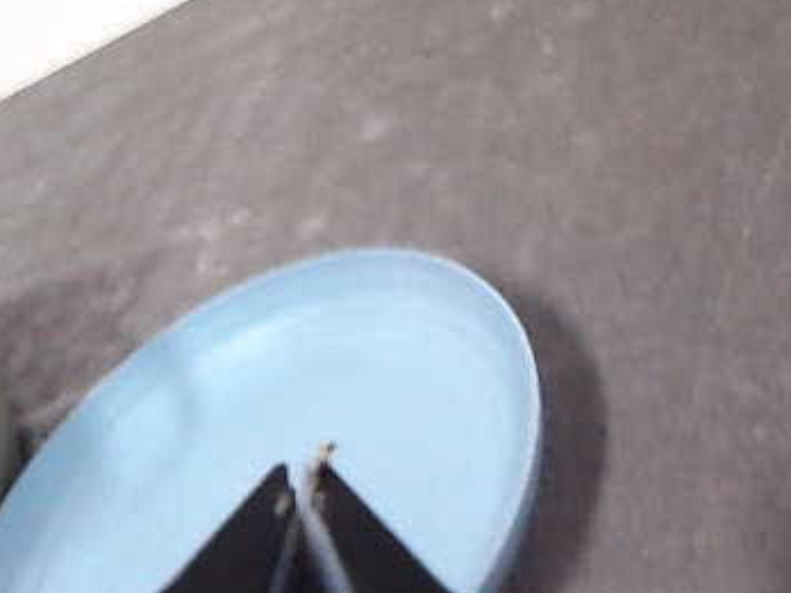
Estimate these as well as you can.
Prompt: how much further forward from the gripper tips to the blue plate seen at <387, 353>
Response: Roughly 0.193m.

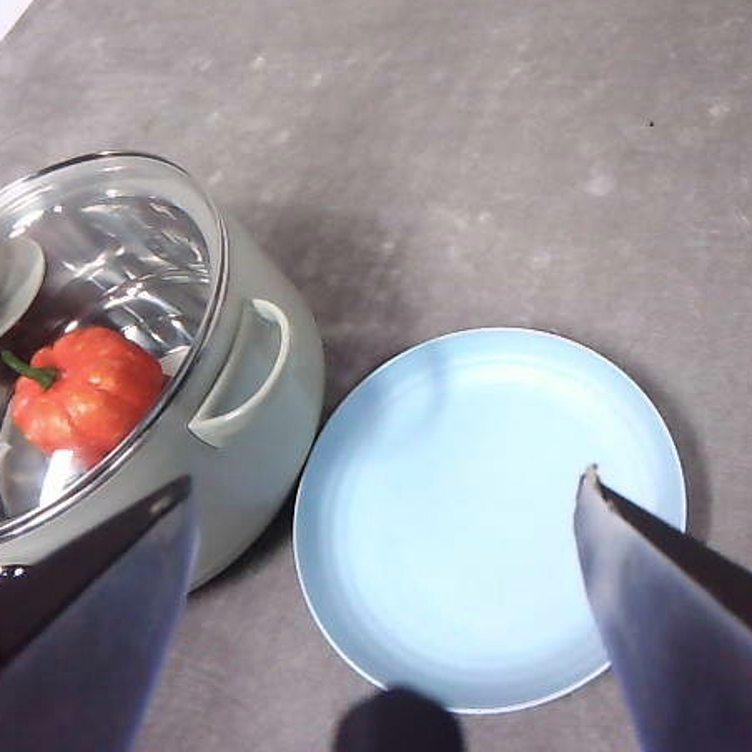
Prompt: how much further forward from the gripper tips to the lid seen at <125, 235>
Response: Roughly 0.339m.

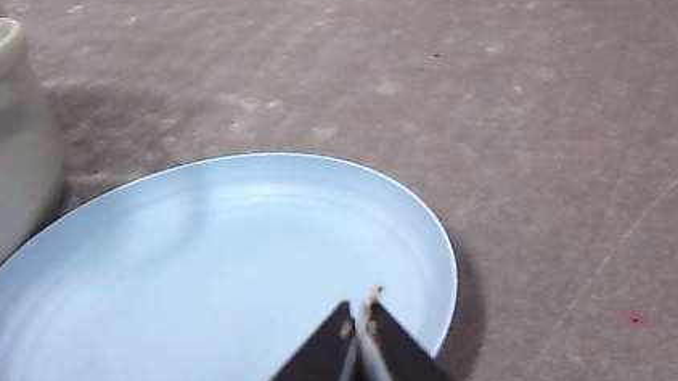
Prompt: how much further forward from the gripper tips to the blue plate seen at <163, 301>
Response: Roughly 0.167m.

